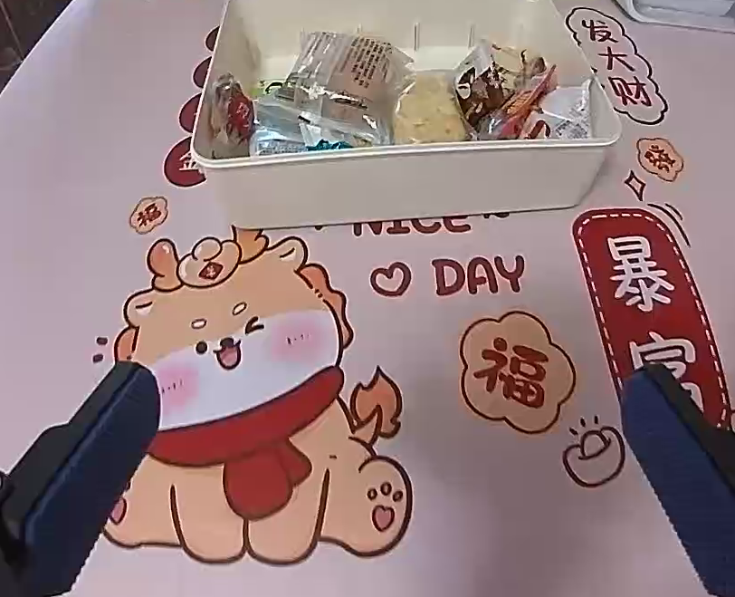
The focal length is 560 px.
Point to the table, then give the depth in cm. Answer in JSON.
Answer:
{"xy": [24, 231], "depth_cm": 44.4}

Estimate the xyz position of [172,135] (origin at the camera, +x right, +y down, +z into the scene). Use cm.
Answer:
(-19.0, -15.2, 49.9)

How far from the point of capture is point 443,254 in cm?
42.0

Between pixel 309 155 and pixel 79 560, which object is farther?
pixel 309 155

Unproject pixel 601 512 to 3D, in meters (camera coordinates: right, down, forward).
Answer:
(0.146, 0.141, 0.316)

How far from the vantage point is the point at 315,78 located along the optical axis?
1.418 feet

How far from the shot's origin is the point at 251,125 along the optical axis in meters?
0.411

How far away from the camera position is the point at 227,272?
1.371 feet

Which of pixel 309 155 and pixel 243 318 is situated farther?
pixel 243 318

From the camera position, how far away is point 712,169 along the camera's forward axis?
1.494ft

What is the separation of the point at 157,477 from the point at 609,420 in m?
0.301

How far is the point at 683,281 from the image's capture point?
15.61 inches

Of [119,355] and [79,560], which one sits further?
[119,355]

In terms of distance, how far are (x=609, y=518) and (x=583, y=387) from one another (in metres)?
0.094

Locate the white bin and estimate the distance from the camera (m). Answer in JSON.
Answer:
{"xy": [406, 187], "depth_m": 0.396}

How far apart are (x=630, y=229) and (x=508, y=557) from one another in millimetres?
278

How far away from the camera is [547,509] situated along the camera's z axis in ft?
1.051

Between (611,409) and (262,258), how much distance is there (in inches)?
10.92

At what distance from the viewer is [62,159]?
1.607ft
